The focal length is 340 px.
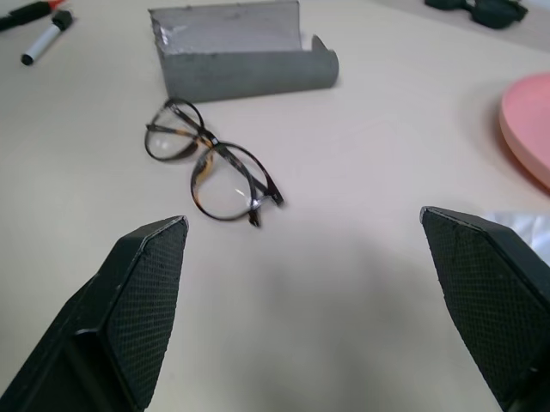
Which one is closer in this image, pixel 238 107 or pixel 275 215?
pixel 275 215

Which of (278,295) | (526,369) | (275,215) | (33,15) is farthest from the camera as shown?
(33,15)

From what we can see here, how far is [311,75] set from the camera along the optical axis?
30.9cm

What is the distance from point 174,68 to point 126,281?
243 millimetres

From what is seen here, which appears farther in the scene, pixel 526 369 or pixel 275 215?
pixel 275 215

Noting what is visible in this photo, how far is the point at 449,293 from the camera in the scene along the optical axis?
0.086 metres

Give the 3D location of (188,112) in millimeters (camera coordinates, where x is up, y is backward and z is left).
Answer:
(76, -275, 66)

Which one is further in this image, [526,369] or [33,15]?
[33,15]

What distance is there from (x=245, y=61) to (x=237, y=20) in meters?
0.094

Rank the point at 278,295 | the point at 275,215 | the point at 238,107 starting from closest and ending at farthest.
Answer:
the point at 278,295
the point at 275,215
the point at 238,107

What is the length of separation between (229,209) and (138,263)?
14.1cm

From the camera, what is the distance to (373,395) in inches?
5.09

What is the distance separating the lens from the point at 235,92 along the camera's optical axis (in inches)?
11.49

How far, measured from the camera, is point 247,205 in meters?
0.213

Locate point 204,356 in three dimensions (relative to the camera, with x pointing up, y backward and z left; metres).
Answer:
(-0.065, -0.144, 0.028)

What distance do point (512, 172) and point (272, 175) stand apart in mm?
183

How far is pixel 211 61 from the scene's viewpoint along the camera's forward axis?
0.273 metres

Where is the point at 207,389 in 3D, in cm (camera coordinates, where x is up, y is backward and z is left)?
(-7.4, -13.6, 2.5)

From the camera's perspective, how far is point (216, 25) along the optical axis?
1.115 feet

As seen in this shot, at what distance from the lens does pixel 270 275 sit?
17.9cm

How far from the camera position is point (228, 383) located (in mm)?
139

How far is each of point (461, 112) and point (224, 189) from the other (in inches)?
9.07

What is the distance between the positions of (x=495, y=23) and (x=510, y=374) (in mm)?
543
